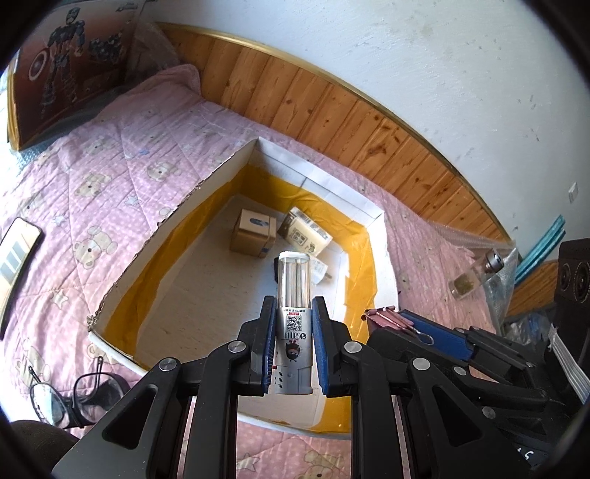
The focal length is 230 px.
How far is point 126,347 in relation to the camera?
0.479 feet

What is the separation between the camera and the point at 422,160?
593 millimetres

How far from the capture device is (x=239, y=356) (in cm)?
7.3

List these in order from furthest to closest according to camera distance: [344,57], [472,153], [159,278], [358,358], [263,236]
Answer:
[472,153] > [344,57] > [263,236] > [159,278] > [358,358]

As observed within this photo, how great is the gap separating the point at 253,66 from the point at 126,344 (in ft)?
2.225

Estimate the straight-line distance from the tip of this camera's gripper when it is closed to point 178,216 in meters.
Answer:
0.118

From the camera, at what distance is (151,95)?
1.389ft

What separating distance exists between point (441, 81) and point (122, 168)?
2.582ft

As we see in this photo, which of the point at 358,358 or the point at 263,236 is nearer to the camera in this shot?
the point at 358,358

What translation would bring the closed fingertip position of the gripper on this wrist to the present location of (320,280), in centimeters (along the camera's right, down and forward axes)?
(4.3, 2.1, 21.3)

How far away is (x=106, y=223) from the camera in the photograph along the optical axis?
233 millimetres

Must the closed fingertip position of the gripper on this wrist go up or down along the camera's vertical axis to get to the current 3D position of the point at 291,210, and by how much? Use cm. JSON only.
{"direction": "up", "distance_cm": 8.4}

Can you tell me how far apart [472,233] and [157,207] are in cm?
103.2

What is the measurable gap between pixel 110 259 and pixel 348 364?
0.281 meters

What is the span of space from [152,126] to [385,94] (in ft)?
1.957

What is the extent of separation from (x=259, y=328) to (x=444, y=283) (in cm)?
63.4

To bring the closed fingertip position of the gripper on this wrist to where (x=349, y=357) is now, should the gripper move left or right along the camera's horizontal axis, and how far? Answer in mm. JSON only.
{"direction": "right", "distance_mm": 21}

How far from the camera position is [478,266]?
0.486 m

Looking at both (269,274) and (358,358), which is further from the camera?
(269,274)

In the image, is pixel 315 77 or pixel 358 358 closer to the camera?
pixel 358 358

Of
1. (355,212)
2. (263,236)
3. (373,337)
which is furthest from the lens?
(355,212)

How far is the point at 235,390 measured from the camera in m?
0.064

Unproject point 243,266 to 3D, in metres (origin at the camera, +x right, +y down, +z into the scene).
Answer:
(-0.064, 0.030, 0.300)

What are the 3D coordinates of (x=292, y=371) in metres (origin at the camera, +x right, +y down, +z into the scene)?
(0.001, 0.064, 0.101)

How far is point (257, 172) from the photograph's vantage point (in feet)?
1.080

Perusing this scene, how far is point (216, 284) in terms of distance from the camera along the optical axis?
0.876 ft

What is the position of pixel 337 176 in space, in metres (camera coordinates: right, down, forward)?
(0.126, -0.186, 0.599)
